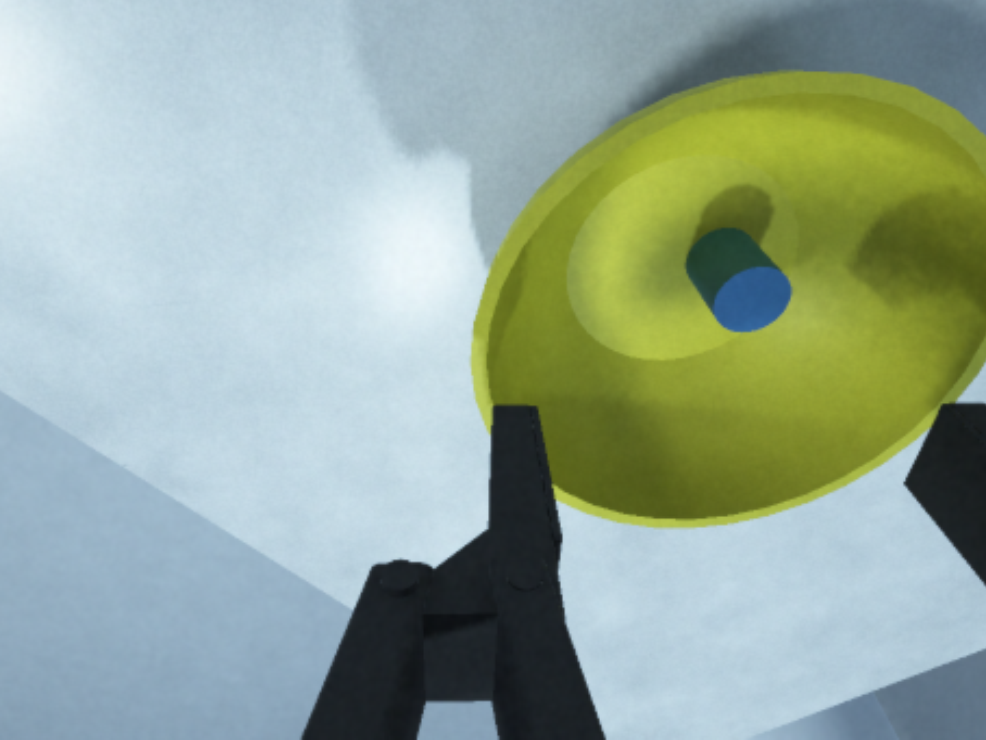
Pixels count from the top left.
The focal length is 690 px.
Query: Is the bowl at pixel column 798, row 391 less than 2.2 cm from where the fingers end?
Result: no
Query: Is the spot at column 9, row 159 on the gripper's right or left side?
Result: left
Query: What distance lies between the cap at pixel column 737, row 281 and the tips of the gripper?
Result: 0.035 m
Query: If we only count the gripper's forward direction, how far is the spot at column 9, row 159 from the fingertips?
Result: 0.048 m
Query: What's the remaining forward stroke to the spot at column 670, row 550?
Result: 0.056 m
